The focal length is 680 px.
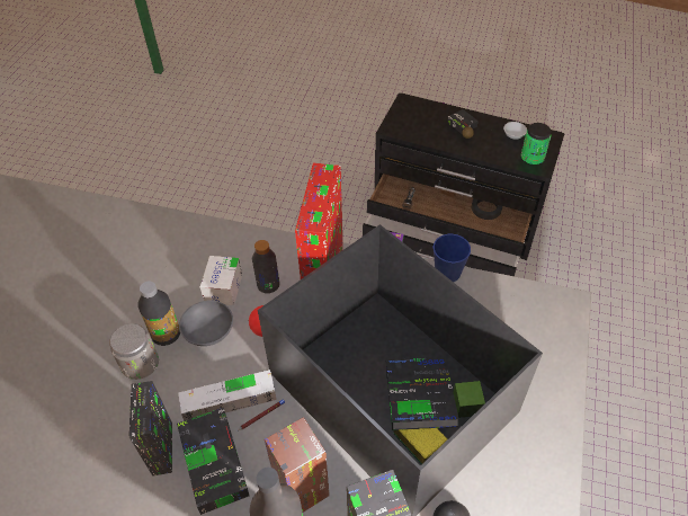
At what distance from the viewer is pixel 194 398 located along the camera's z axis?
130.7 centimetres

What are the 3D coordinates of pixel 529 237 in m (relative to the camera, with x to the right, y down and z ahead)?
(0.672, -0.075, 2.438)

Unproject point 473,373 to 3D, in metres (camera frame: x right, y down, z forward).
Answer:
(0.261, 0.232, 1.363)

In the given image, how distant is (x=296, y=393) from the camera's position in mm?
1316

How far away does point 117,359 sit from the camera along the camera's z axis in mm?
1329

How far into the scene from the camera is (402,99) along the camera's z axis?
2475 millimetres

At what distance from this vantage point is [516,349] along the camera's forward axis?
119.5 centimetres

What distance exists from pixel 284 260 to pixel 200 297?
0.663 ft

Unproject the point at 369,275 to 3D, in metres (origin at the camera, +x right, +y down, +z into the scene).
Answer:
(0.055, 0.037, 1.426)

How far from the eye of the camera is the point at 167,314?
1368mm

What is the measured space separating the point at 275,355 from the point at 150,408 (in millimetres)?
241

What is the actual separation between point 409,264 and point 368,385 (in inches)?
10.09

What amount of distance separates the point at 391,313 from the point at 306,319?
8.28 inches

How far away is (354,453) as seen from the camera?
1240mm

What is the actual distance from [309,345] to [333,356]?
0.192 ft

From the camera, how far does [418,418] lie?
122.6 cm

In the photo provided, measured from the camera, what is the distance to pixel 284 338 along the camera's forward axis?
1.184 metres
